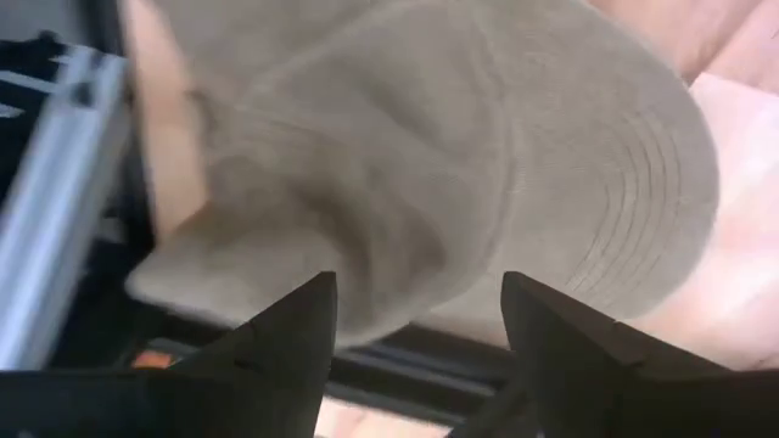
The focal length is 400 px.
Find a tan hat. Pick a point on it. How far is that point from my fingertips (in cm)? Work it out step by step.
Where the fingertips would meet: at (425, 288), depth ≈ 10.9 cm
Tan hat: at (463, 172), depth ≈ 15.4 cm
Ahead = object depth - fingertip depth = 15.4 - 10.9 = 4.5 cm
Right of the fingertips ≈ 1.9 cm
Down from the fingertips ≈ -3.8 cm
Distance = √(ahead² + right² + down²) = √(4.5² + 1.9² + (-3.8)²) = 6.2 cm
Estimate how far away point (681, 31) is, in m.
0.121
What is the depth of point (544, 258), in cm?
17.0
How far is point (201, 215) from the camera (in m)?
0.182
